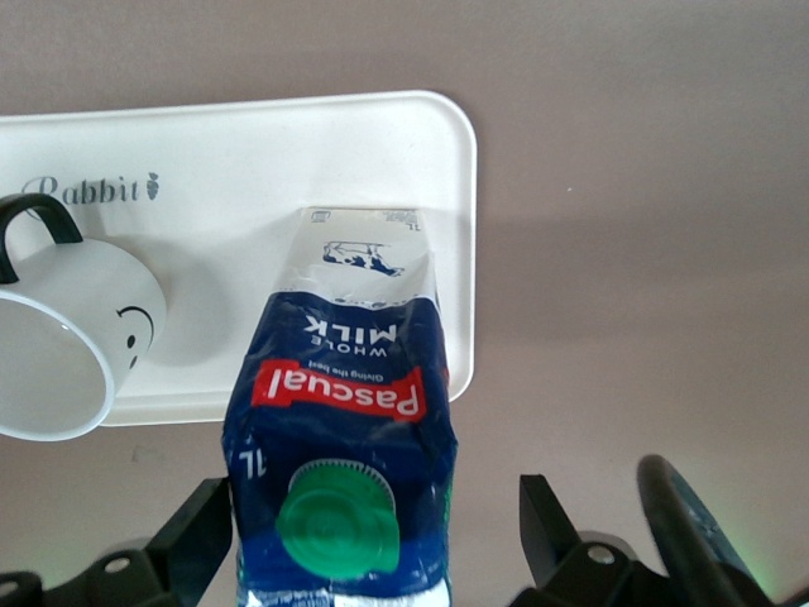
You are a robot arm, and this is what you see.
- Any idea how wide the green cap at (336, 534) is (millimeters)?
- 32 mm
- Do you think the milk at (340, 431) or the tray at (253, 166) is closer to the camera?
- The milk
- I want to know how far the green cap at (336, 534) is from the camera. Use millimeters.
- 123 mm
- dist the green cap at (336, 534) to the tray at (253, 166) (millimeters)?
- 231 mm
